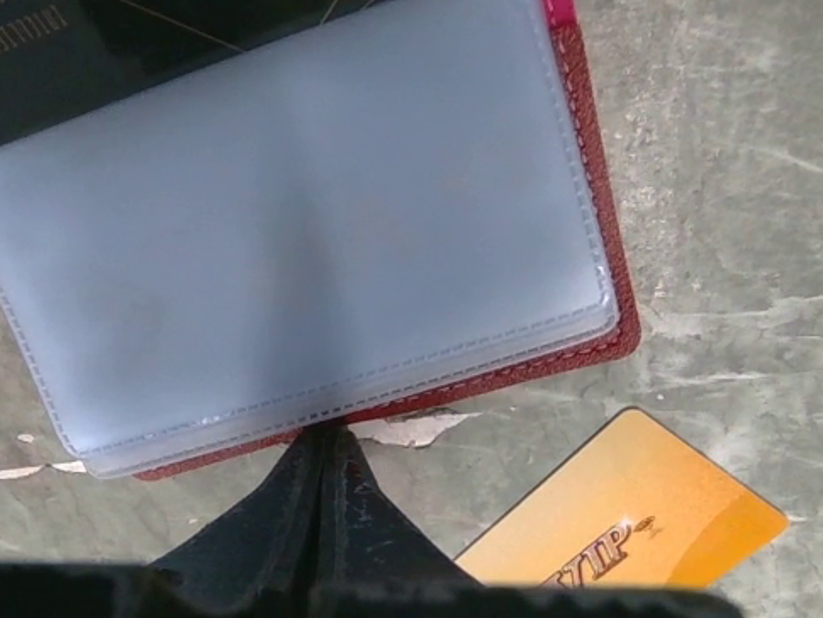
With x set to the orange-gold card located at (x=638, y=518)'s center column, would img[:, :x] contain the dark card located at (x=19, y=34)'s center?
yes
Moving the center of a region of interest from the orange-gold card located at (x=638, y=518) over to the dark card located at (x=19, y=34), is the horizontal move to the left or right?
left
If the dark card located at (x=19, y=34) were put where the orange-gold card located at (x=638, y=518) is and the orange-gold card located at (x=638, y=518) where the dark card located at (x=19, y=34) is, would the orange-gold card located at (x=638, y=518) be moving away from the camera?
no
